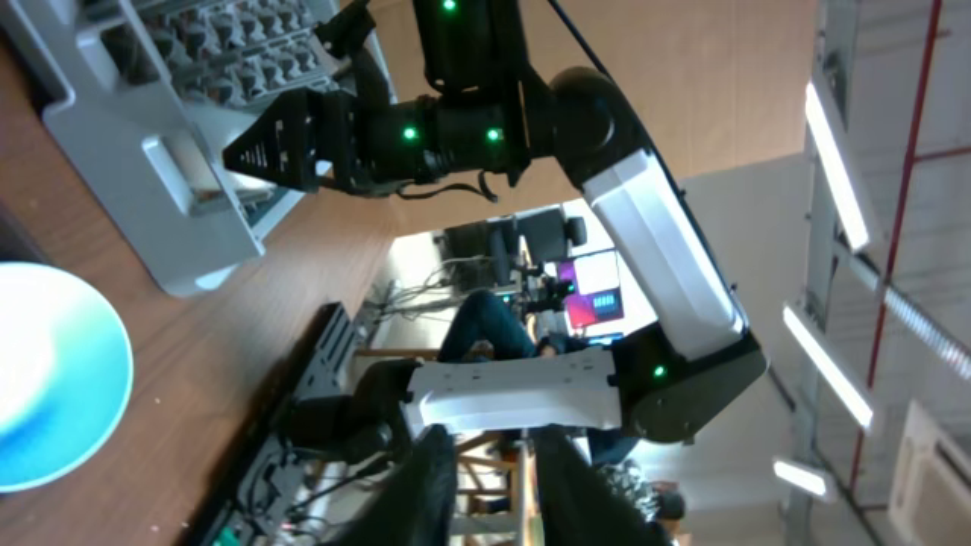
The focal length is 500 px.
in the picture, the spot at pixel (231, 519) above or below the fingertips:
below
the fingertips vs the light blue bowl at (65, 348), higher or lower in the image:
lower
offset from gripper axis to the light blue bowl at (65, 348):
27 cm to the left, 11 cm down
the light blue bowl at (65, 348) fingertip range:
35 cm
